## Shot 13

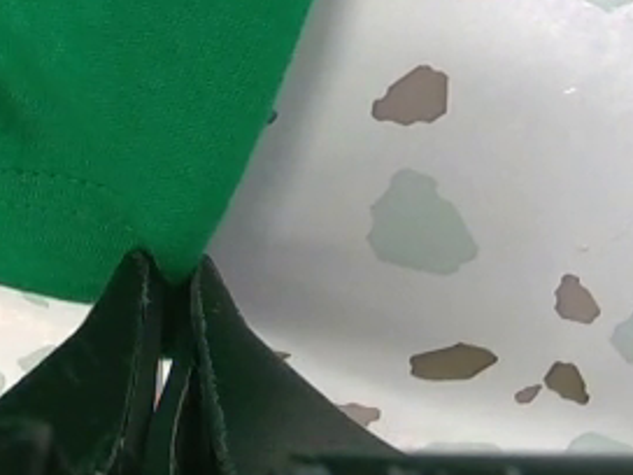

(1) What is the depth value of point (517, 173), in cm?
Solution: 13.6 cm from the camera.
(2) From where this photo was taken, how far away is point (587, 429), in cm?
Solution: About 16.8 cm.
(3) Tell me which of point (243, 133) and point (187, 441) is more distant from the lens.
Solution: Point (243, 133) is further away.
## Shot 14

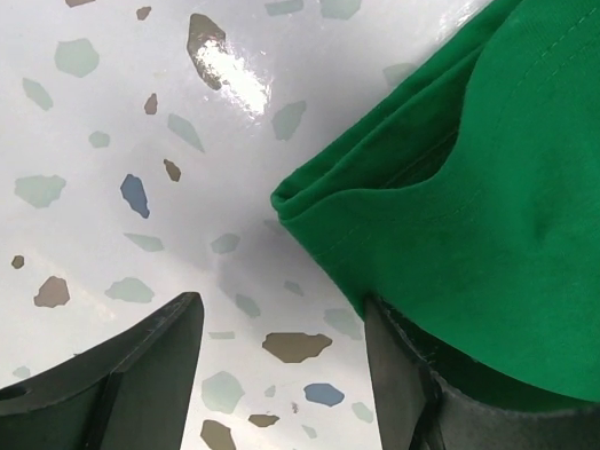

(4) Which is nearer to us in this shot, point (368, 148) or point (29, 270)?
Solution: I'd say point (368, 148).
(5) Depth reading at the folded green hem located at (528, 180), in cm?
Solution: I'd estimate 13.0 cm.
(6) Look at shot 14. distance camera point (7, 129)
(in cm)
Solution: Roughly 15.4 cm.
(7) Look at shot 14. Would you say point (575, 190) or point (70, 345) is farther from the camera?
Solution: point (70, 345)
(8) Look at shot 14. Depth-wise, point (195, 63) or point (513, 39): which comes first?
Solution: The nearer one is point (513, 39).
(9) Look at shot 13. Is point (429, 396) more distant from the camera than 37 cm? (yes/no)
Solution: No
